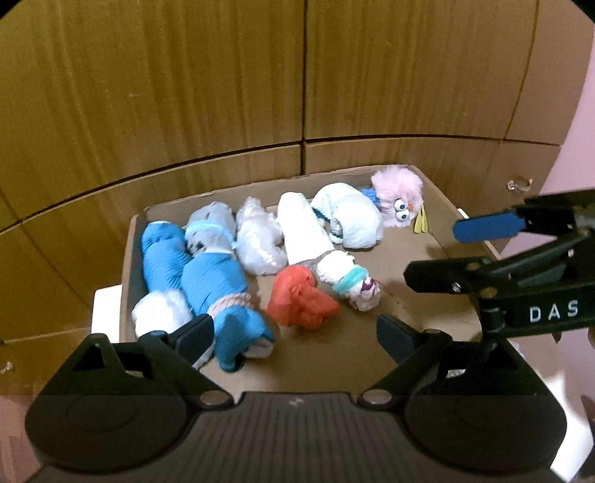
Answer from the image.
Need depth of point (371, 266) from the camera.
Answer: about 25.1 centimetres
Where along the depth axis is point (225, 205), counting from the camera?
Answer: about 25.1 centimetres
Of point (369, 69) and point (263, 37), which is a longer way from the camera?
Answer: point (369, 69)
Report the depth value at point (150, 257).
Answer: about 20.4 centimetres
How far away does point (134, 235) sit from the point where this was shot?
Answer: about 22.0 centimetres
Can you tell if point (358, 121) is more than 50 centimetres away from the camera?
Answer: no
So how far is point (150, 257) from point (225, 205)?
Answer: about 8.6 centimetres
